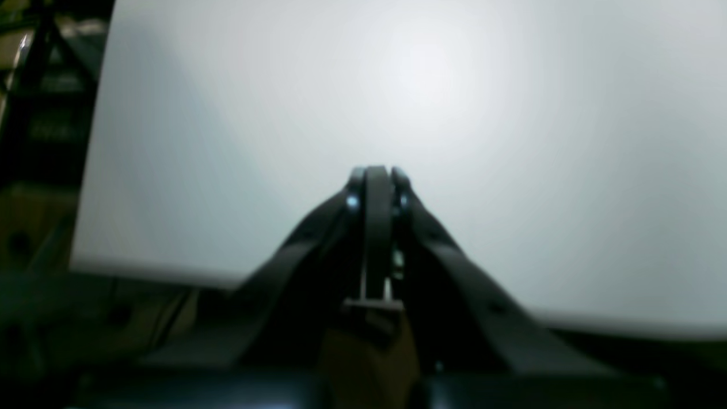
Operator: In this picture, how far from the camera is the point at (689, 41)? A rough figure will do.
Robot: The camera is 17 cm from the point at (689, 41).
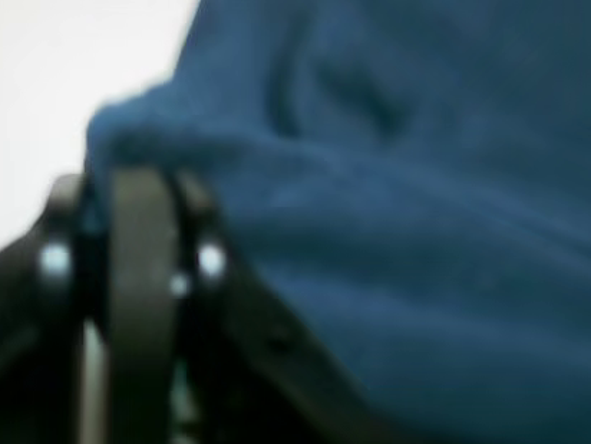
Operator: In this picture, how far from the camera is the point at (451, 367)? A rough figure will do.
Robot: The camera is 19 cm from the point at (451, 367).
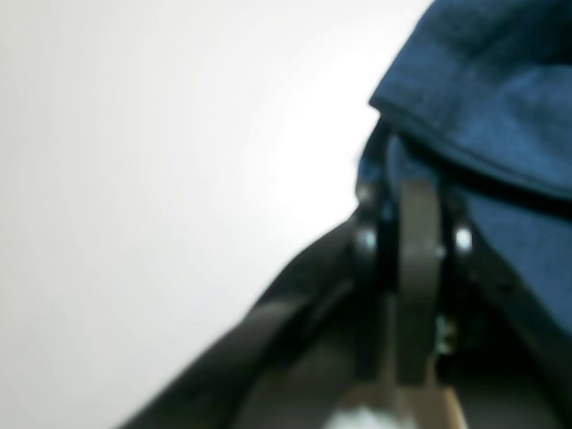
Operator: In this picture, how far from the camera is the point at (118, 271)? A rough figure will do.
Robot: The camera is 12 cm from the point at (118, 271).
